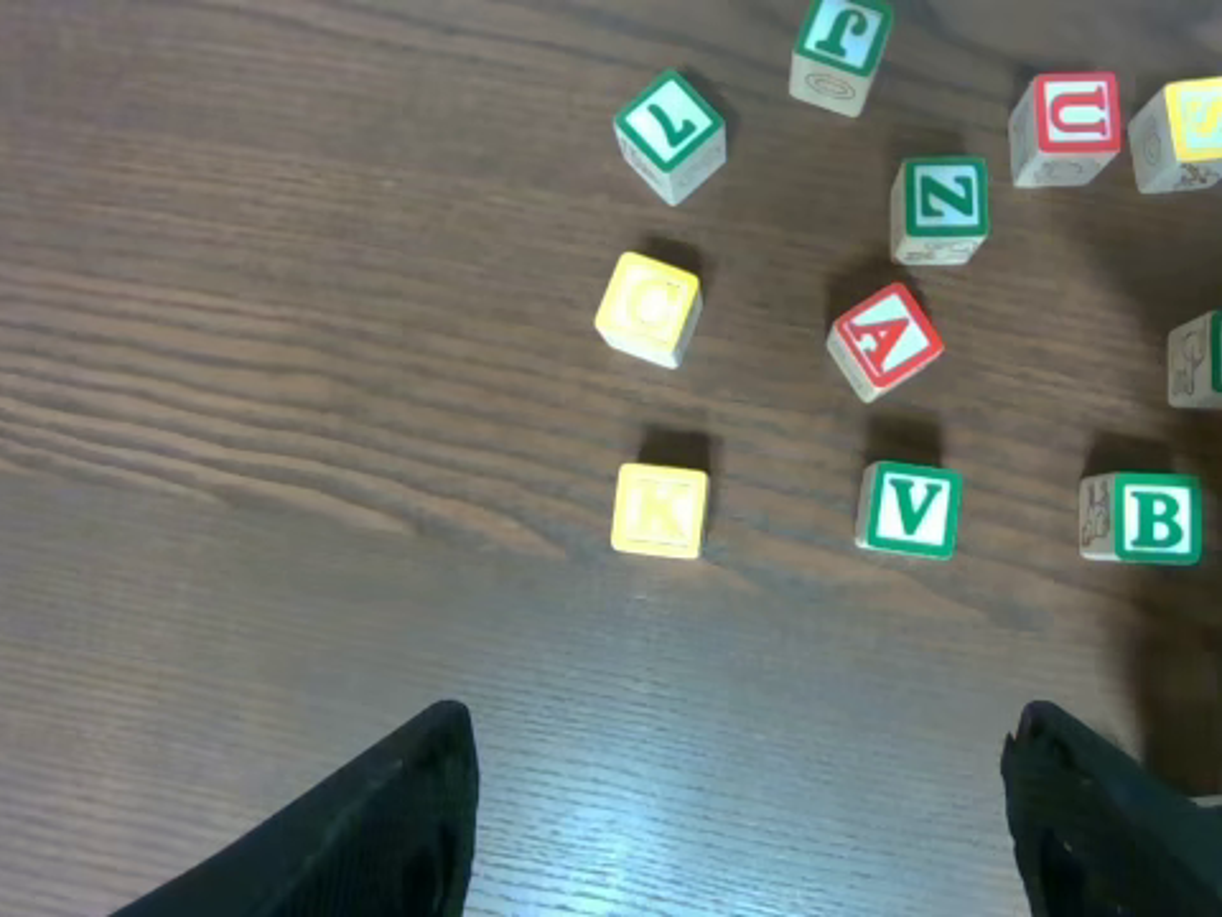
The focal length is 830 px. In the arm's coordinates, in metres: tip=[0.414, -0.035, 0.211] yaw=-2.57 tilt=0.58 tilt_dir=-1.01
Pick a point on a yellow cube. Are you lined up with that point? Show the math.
Yellow cube: pixel (658, 531)
Going straight down, the gripper lands at: (725, 619)
Error right in the picture ≈ -0.023 m
Error up in the picture ≈ 0.031 m
Picture right, in the arm's axes = (cos(yaw), sin(yaw)) = (cos(-2.57), sin(-2.57)) = (-0.841, -0.541)
Picture up, in the arm's axes = (-sin(yaw), cos(yaw)) = (0.541, -0.841)
Move = error right × picture right + error up × picture up = -0.023 × (-0.841, -0.541) + 0.031 × (0.541, -0.841) = (0.036, -0.014) m
New position = tip + move = (0.414, -0.035) + (0.036, -0.014) = (0.450, -0.049) m
Length of the move = √(0.036² + (-0.014)²) = 0.039 m
Lined up (within 0.02 m)? 0.039 ≥ 0.02, so no
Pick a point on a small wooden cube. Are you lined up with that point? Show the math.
Small wooden cube: pixel (668, 126)
Going straight down, the gripper lands at: (725, 619)
Error right in the picture ≈ -0.023 m
Error up in the picture ≈ 0.175 m
Picture right, in the arm's axes = (cos(yaw), sin(yaw)) = (cos(-2.57), sin(-2.57)) = (-0.841, -0.541)
Picture up, in the arm's axes = (-sin(yaw), cos(yaw)) = (0.541, -0.841)
Move = error right × picture right + error up × picture up = -0.023 × (-0.841, -0.541) + 0.175 × (0.541, -0.841) = (0.114, -0.135) m
New position = tip + move = (0.414, -0.035) + (0.114, -0.135) = (0.528, -0.170) m
Length of the move = √(0.114² + (-0.135)²) = 0.177 m
Lined up (within 0.02 m)? 0.177 ≥ 0.02, so no
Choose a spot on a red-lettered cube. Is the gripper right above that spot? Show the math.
Red-lettered cube: pixel (884, 334)
Going straight down, the gripper lands at: (725, 619)
Error right in the picture ≈ 0.054 m
Error up in the picture ≈ 0.101 m
Picture right, in the arm's axes = (cos(yaw), sin(yaw)) = (cos(-2.57), sin(-2.57)) = (-0.841, -0.541)
Picture up, in the arm's axes = (-sin(yaw), cos(yaw)) = (0.541, -0.841)
Move = error right × picture right + error up × picture up = 0.054 × (-0.841, -0.541) + 0.101 × (0.541, -0.841) = (0.009, -0.114) m
New position = tip + move = (0.414, -0.035) + (0.009, -0.114) = (0.423, -0.149) m
Length of the move = √(0.009² + (-0.114)²) = 0.114 m
Lined up (within 0.02 m)? 0.114 ≥ 0.02, so no
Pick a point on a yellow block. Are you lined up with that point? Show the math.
Yellow block: pixel (1213, 115)
Going straight down, the gripper lands at: (725, 619)
Error right in the picture ≈ 0.173 m
Error up in the picture ≈ 0.181 m
Picture right, in the arm's axes = (cos(yaw), sin(yaw)) = (cos(-2.57), sin(-2.57)) = (-0.841, -0.541)
Picture up, in the arm's axes = (-sin(yaw), cos(yaw)) = (0.541, -0.841)
Move = error right × picture right + error up × picture up = 0.173 × (-0.841, -0.541) + 0.181 × (0.541, -0.841) = (-0.048, -0.246) m
New position = tip + move = (0.414, -0.035) + (-0.048, -0.246) = (0.366, -0.281) m
Length of the move = √((-0.048)² + (-0.246)²) = 0.251 m
Lined up (within 0.02 m)? 0.251 ≥ 0.02, so no
